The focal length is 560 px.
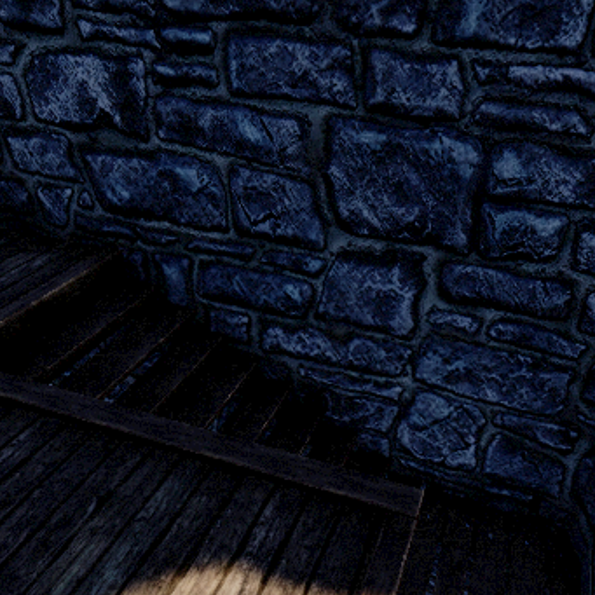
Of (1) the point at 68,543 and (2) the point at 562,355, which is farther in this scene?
(2) the point at 562,355

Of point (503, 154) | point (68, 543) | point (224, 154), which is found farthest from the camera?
point (224, 154)

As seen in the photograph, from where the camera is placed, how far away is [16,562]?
2526 millimetres

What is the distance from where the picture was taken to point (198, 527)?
2662 millimetres

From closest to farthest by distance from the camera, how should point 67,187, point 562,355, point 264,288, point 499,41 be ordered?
point 499,41
point 562,355
point 264,288
point 67,187

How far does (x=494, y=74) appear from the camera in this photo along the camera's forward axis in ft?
11.3

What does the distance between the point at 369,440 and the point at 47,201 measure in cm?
363

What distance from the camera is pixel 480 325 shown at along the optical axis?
13.7ft

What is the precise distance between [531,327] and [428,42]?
2.06 meters

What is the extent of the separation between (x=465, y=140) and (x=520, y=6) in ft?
2.55

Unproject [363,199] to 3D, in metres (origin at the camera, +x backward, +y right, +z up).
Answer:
(-4.12, 0.50, 0.69)

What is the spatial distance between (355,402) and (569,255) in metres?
2.26

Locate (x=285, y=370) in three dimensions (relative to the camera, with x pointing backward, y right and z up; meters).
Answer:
(-5.18, -0.09, -0.70)

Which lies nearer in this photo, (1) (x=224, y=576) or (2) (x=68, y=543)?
(1) (x=224, y=576)

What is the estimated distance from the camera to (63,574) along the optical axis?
96.9 inches

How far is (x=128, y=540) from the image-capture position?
8.57ft

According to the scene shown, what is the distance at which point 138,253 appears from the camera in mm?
5223

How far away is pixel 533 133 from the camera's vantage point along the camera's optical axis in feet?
11.4

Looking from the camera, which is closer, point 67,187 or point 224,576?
point 224,576

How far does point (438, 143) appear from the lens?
3.74 m

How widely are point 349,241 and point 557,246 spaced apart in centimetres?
150

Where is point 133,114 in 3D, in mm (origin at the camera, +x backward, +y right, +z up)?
(-4584, -1216, 1365)

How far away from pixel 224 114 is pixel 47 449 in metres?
2.57
